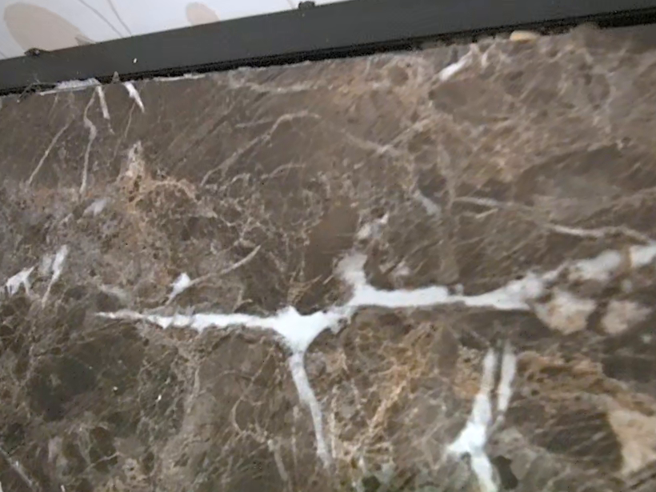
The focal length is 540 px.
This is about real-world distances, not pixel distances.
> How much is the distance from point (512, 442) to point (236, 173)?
Around 5.4 in
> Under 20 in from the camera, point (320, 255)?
Yes
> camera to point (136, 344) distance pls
Around 8.4 in
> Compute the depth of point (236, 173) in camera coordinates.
Around 8.5 in
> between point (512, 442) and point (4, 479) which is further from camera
Point (4, 479)
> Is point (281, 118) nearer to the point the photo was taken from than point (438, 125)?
No
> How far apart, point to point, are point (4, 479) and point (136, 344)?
Around 3.6 in
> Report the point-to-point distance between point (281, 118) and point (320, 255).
Around 2.2 in
